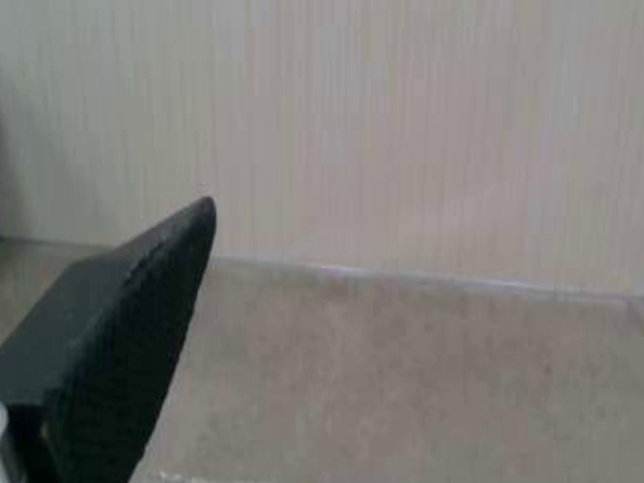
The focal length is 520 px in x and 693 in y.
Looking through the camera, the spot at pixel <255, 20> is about 86.4 centimeters away.
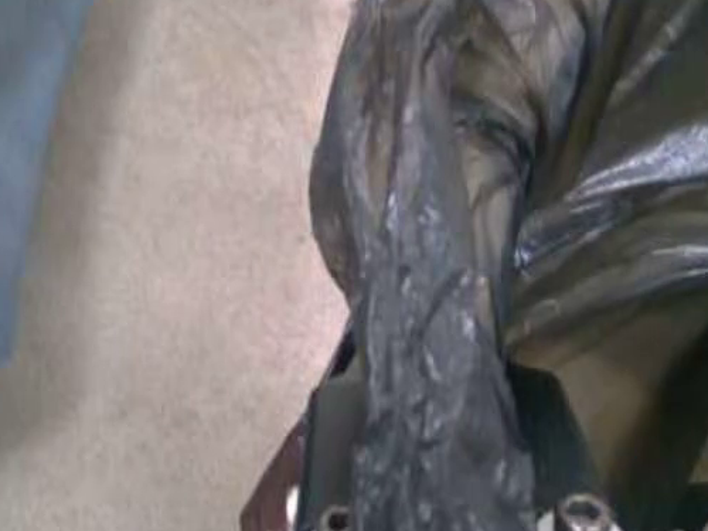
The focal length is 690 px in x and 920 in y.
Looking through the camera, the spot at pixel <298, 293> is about 59.9 centimeters away.
